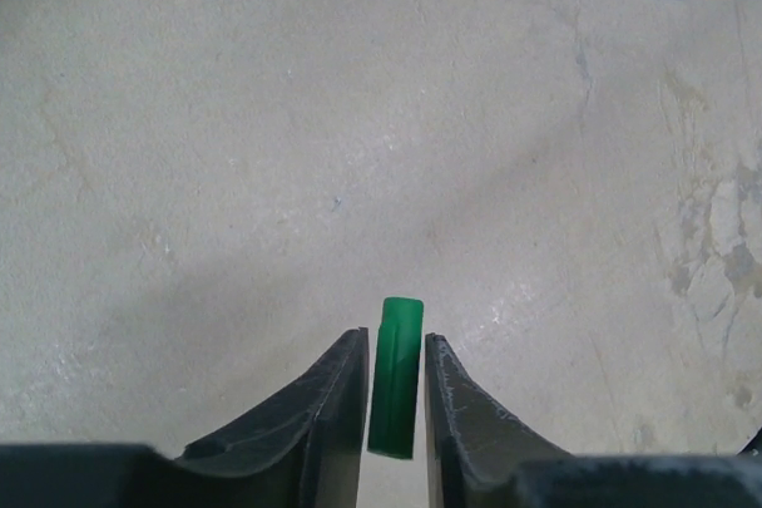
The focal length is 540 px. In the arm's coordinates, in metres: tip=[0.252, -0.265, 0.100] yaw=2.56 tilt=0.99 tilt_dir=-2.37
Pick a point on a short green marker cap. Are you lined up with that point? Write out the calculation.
Short green marker cap: at (396, 378)
Spot straight below the gripper: (394, 345)
Gap right in the picture ≈ -0.004 m
Gap up in the picture ≈ -0.007 m
Picture right, in the arm's axes = (cos(yaw), sin(yaw)) = (cos(2.56), sin(2.56)) = (-0.836, 0.549)
Picture up, in the arm's axes = (-sin(yaw), cos(yaw)) = (-0.549, -0.836)
Move = gap right × picture right + gap up × picture up = -0.004 × (-0.836, 0.549) + (-0.007) × (-0.549, -0.836) = (0.007, 0.004) m
New position = tip + move = (0.252, -0.265) + (0.007, 0.004) = (0.259, -0.261) m
Length of the move = √(0.007² + 0.004²) = 0.008 m
Lined up (within 0.02 m)? 0.008 < 0.02, so yes
